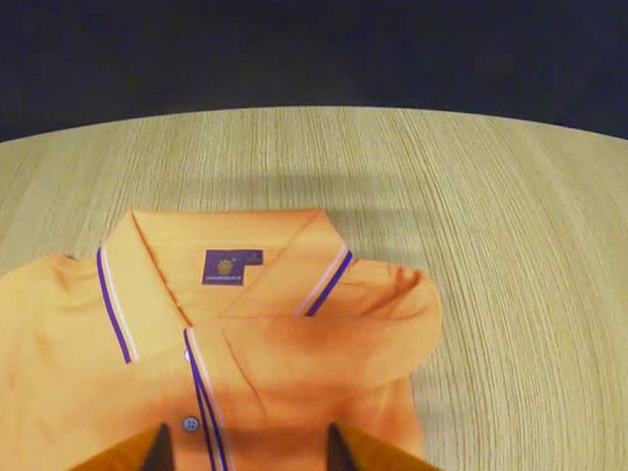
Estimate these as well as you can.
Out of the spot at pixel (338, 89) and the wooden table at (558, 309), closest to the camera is the wooden table at (558, 309).
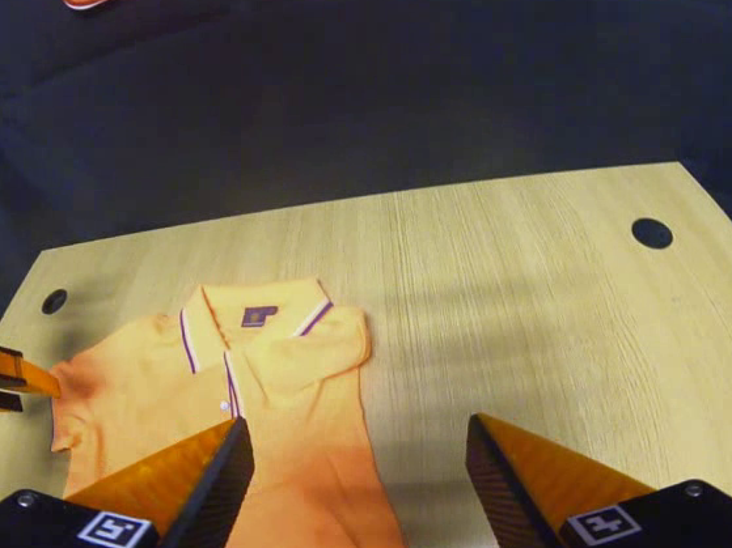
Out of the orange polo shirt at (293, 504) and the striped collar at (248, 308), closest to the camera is the orange polo shirt.
